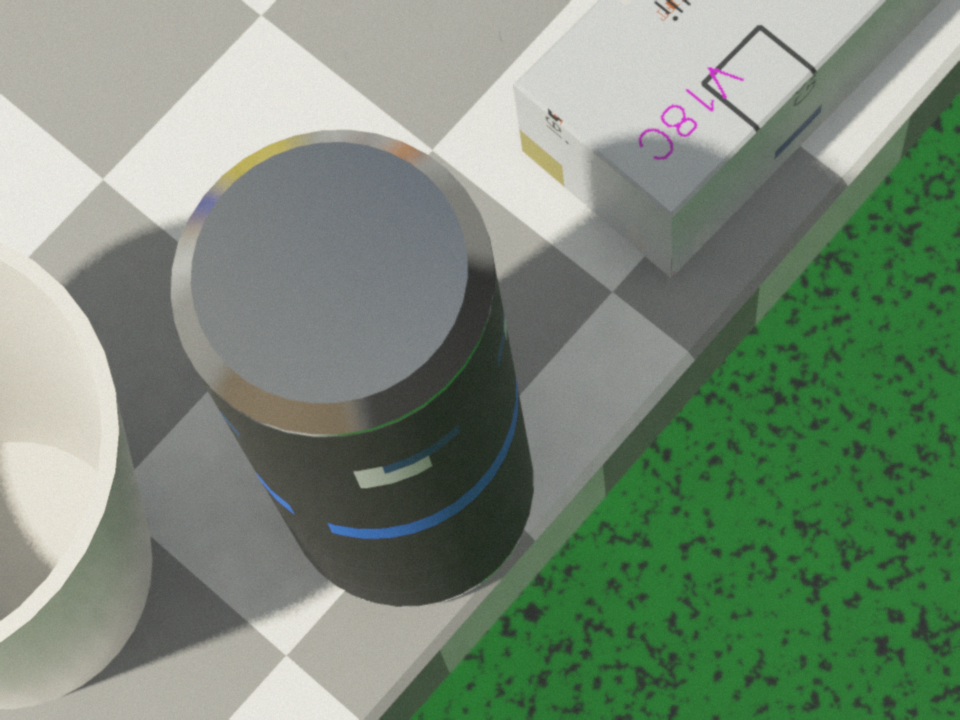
- Not the pixel distance, the real one: how far is the can at (361, 360) from the point at (868, 651)?
- Roughly 90.8 cm
- Between the point at (711, 624) and the can at (361, 360), which is nearer the lens?
- The can at (361, 360)
- Could you tell me how far apart the point at (711, 624) and the point at (518, 352) really are?
- Roughly 75.9 cm
